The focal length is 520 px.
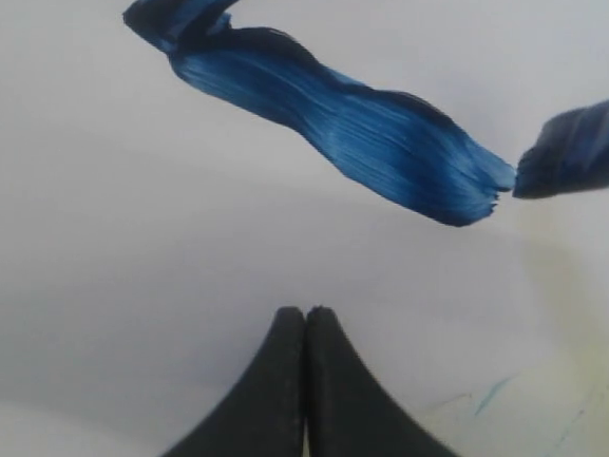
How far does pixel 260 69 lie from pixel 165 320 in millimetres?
72

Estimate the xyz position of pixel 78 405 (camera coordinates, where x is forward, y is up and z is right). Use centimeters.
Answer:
(12.9, -4.3, -5.5)

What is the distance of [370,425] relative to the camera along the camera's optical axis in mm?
73

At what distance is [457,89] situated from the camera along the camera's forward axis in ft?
0.482

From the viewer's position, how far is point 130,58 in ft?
0.460

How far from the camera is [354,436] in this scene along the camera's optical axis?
0.233ft

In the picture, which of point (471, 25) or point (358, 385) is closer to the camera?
point (358, 385)

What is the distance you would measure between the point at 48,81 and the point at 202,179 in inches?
1.91

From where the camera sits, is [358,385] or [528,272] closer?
[358,385]

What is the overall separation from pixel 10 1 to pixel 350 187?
0.346ft

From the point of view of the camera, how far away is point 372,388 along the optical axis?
0.085m

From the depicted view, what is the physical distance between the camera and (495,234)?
143 millimetres

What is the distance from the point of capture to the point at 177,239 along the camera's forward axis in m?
0.136

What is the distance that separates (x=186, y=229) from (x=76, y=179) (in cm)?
3.1

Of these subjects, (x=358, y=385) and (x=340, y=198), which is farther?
(x=340, y=198)

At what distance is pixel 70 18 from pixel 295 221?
0.271 feet

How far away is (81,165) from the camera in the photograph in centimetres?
13.6

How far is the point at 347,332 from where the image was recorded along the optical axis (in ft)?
0.449

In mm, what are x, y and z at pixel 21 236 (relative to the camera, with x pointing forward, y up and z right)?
(133, -2, -72)

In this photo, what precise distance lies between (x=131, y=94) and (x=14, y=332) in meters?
0.067

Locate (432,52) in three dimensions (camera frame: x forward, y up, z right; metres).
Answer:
(0.148, 0.050, 0.037)
